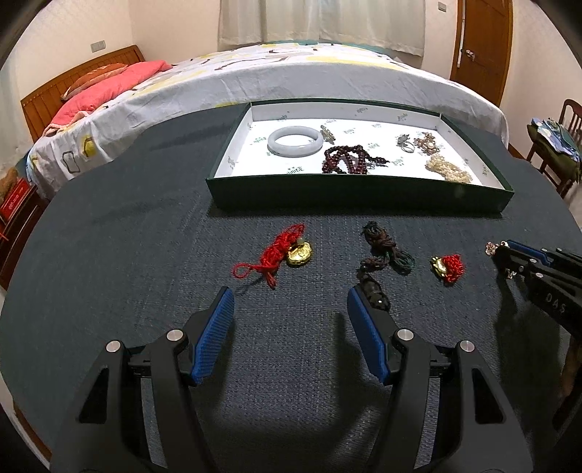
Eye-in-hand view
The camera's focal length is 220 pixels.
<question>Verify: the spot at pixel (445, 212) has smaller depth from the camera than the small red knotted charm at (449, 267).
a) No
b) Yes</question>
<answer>a</answer>
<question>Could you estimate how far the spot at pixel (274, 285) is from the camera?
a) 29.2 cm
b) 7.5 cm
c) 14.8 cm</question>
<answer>c</answer>
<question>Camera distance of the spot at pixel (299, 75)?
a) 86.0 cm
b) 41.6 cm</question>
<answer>b</answer>
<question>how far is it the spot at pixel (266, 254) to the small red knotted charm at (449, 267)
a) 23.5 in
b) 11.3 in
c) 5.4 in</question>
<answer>c</answer>
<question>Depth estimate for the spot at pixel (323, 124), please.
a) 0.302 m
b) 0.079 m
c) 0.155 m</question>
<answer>a</answer>
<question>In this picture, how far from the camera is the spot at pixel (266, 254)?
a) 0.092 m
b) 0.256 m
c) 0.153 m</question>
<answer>c</answer>
